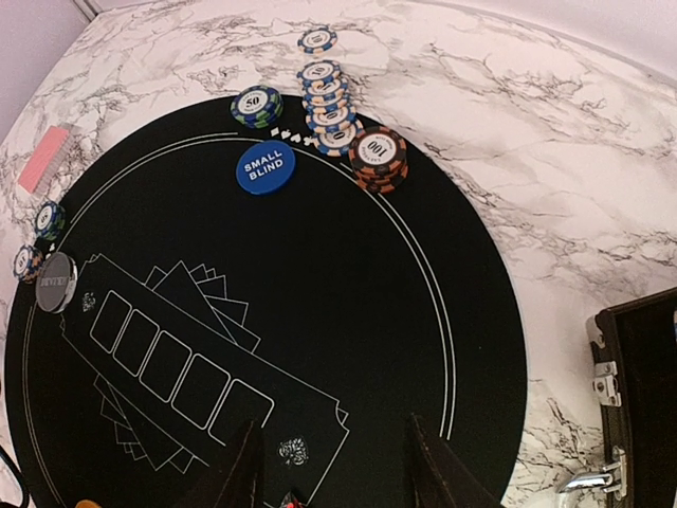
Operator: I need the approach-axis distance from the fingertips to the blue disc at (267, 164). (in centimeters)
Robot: Roughly 21.5 centimeters ahead of the tips.
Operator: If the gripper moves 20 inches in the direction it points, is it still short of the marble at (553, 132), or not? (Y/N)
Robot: N
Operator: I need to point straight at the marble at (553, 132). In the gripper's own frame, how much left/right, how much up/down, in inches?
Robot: To center the marble at (553, 132) on the tool axis, the gripper moves 7.0 inches right and 2.6 inches up.
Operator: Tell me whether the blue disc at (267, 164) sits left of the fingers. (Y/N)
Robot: Y
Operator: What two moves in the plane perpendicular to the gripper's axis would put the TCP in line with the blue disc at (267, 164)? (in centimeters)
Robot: Move the gripper 4.8 centimeters left and 2.8 centimeters up.
